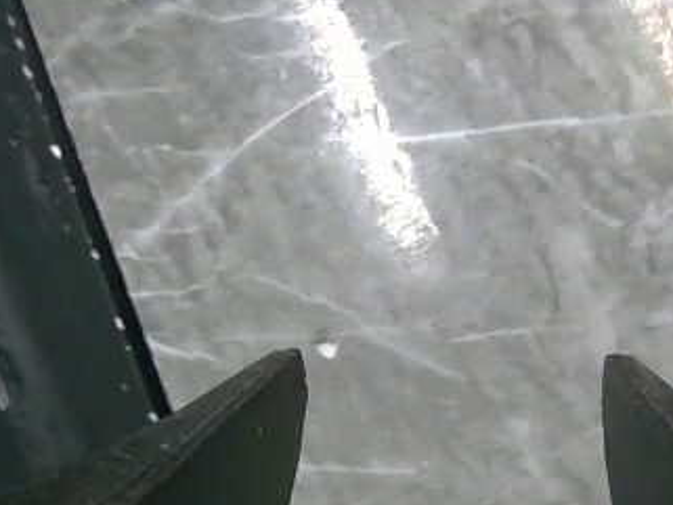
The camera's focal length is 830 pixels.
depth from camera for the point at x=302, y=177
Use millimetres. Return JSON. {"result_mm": 331}
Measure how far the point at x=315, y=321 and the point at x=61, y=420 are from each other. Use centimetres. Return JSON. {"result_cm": 12.0}
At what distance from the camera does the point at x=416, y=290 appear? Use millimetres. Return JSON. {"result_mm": 311}
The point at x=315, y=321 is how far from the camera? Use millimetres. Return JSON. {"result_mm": 326}
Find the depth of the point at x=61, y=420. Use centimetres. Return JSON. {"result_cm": 36.4}
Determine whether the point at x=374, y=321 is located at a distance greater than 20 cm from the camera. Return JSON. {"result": true}
